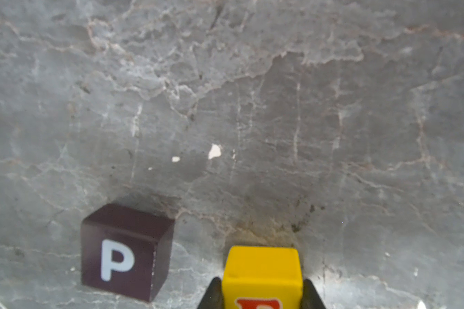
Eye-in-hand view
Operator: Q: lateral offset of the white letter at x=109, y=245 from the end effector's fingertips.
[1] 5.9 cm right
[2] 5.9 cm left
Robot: [2] 5.9 cm left
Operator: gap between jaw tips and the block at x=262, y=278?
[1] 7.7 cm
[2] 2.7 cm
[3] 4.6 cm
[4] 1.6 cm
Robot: [4] 1.6 cm
